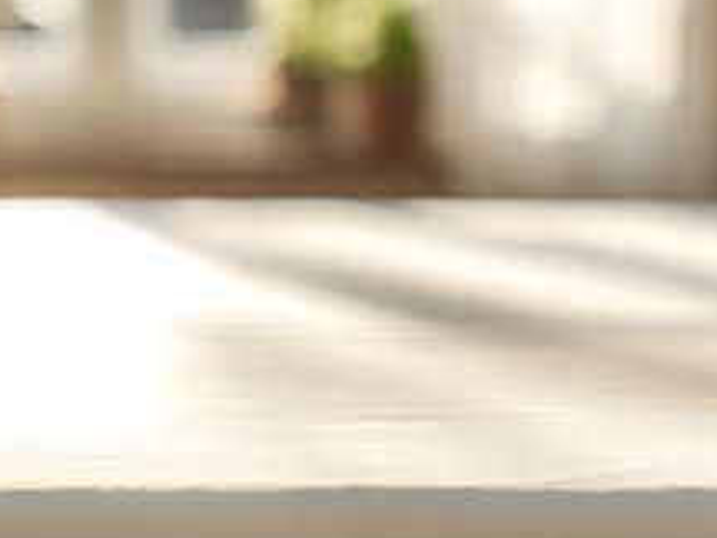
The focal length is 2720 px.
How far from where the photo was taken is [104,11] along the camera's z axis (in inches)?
215

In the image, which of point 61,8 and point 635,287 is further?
point 61,8

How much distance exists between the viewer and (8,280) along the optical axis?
209cm

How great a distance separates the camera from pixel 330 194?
524 centimetres

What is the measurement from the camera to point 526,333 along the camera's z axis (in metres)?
1.75

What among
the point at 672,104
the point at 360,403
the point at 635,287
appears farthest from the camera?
the point at 672,104

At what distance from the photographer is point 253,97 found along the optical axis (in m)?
5.46

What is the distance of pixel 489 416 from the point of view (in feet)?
4.37

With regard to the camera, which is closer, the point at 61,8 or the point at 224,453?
the point at 224,453

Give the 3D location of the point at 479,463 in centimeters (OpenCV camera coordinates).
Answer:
(5, 8, 117)

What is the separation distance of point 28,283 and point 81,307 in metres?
0.18

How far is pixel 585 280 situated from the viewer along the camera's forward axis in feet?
7.02

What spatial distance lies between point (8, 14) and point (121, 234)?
288 centimetres

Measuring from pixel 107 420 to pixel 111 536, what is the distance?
21cm

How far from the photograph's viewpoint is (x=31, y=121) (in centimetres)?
546

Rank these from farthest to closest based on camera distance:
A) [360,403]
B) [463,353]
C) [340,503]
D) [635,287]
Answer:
[635,287]
[463,353]
[360,403]
[340,503]

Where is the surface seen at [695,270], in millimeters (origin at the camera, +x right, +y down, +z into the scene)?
(273, 1, 2203)

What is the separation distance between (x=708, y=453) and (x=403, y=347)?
0.49 metres

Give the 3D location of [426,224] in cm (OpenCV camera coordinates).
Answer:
(7, -5, 282)

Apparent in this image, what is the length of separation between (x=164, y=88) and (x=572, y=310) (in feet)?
11.9

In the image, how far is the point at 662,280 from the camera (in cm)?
213

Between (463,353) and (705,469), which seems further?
(463,353)

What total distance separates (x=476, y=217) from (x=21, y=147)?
265 centimetres
